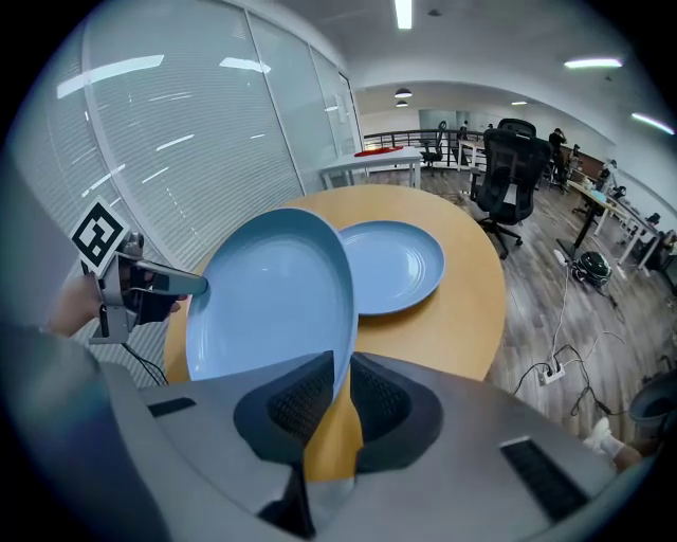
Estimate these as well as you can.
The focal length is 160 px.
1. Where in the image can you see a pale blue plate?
(397, 266)
